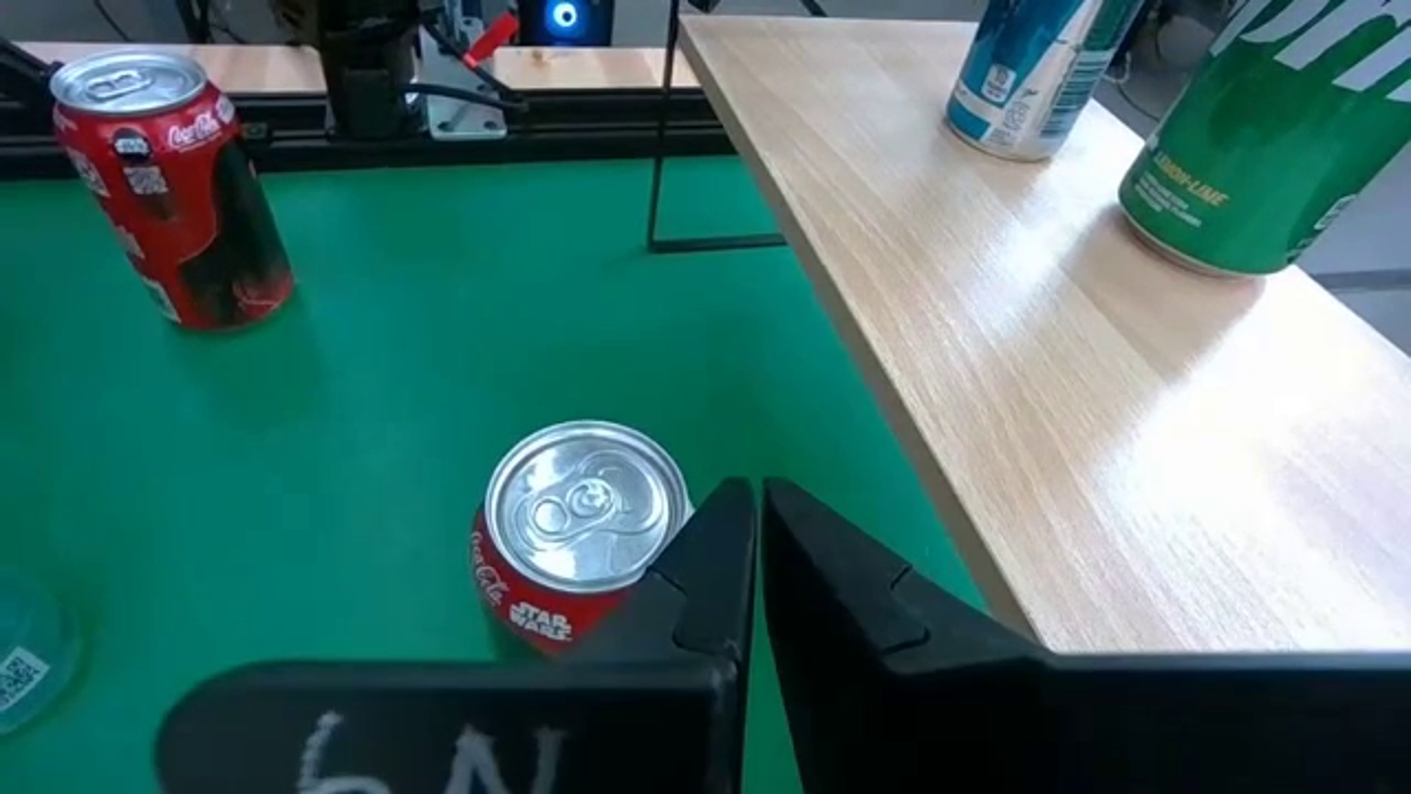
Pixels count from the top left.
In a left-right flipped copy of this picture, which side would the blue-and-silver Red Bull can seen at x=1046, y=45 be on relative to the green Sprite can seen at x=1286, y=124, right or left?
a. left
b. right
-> b
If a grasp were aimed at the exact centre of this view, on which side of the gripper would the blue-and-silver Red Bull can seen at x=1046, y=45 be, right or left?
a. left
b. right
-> b
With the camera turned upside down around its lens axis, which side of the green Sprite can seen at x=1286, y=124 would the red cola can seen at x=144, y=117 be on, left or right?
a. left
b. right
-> b
